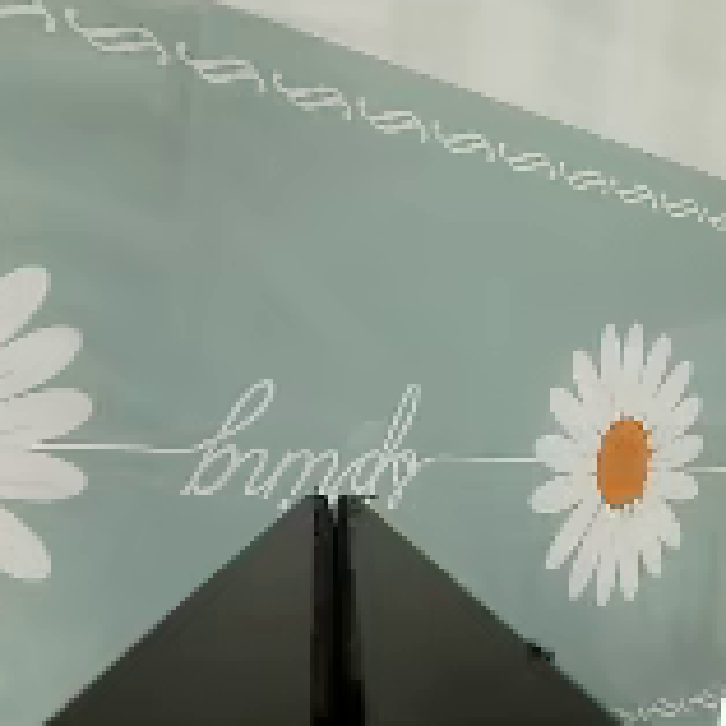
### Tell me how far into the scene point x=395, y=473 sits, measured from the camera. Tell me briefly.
Estimated at 38.7cm.

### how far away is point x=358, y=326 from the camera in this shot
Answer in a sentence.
Point x=358, y=326 sits about 37.2cm away.

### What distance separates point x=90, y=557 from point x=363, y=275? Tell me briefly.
Best guess: 12.9cm.

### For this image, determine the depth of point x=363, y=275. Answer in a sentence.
It's 37.2cm away.

